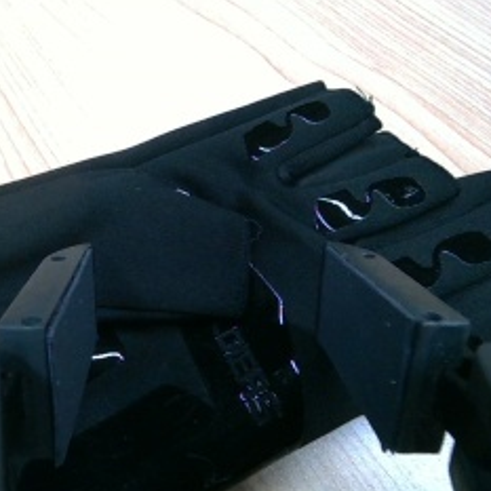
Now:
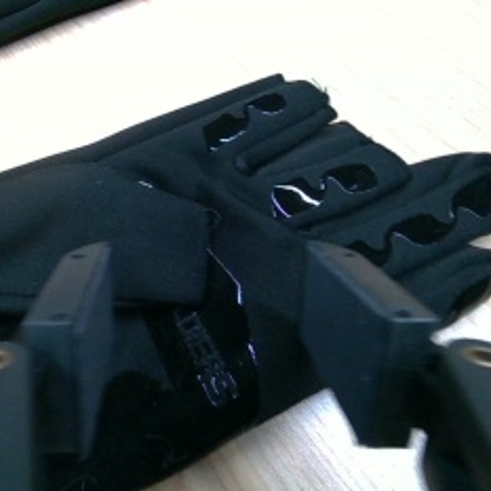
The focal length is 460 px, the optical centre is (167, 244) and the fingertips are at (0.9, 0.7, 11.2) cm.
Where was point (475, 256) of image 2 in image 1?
out of view
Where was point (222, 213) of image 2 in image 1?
[264, 225]
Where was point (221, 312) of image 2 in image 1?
[262, 326]
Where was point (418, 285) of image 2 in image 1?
[467, 305]
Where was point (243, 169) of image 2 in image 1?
[286, 180]
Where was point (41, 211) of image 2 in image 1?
[80, 218]
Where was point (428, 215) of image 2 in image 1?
[478, 233]
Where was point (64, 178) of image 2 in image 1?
[102, 183]
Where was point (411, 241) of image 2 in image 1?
[461, 259]
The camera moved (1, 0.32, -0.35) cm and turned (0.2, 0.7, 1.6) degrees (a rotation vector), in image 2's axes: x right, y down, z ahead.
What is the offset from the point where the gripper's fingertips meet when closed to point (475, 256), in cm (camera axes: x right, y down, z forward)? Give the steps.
Same point in image 1: out of view, so can't triangulate
Depth ≈ 12.5 cm
Right of the camera = (x - centre x) × depth / focal length = (475 - 167) × 12.5 / 460 = 8.4 cm
Down from the camera = (y - centre y) × depth / focal length = (256 - 244) × 12.5 / 460 = 0.3 cm
Offset = (right, down, depth) - fingertips = (8.4, 0.3, 12.5) - (0.9, 0.7, 11.2) = (7.5, -0.4, 1.3) cm
Is that point where the fingertips would close? no
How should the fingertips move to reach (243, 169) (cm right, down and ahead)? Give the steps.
Same point in image 1: (286, 180)
Lens distortion: small
Without the rotation = (286, 180) rotated by (-0.2, -0.7, -1.6) degrees = (278, 179)
Parallax in x = 278 - 243 = 35 px
Pixels from centre = 278 - 167 = 111 px
Depth = (focal length × move right - pixels from centre × move ahead) / parallax = (460 × 1 - 111 × (-0.35)) / 35 = (460 - (-38.85)) / 35 = 498.85 / 35 = 14.3 cm
Right of the camera = (x - centre x) × depth / focal length = (243 - 167) × 14.3 / 460 = 2.4 cm
Down from the camera = (y - centre y) × depth / focal length = (169 - 244) × 14.3 / 460 = -2.3 cm
Offset = (right, down, depth) - fingertips = (2.4, -2.3, 14.3) - (0.9, 0.7, 11.2) = (1.5, -3.0, 3.1) cm
Is that point where the fingertips would close? no
